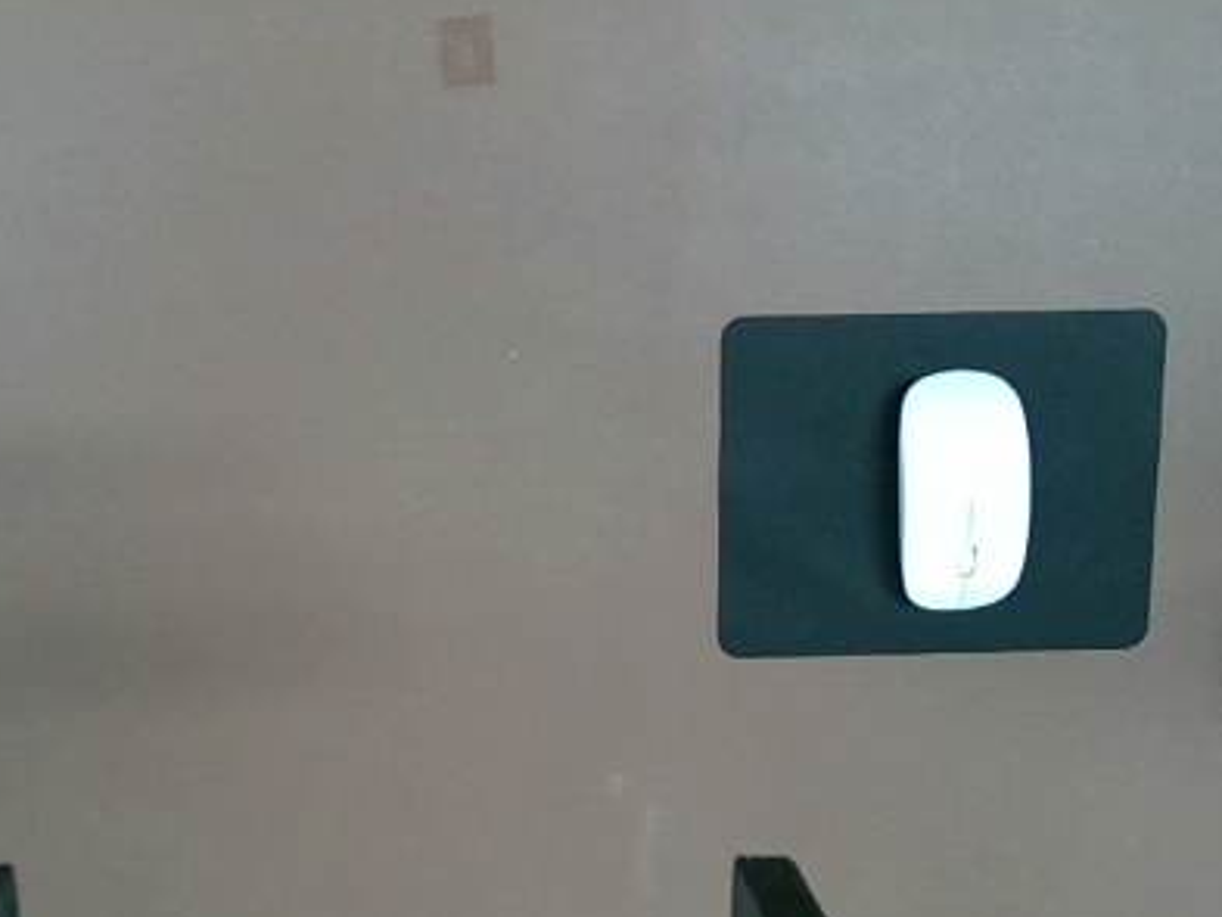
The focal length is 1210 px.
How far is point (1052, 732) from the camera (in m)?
0.581
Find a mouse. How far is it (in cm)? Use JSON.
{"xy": [962, 427], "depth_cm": 54.3}
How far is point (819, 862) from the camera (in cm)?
59.0
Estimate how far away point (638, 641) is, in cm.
57.3
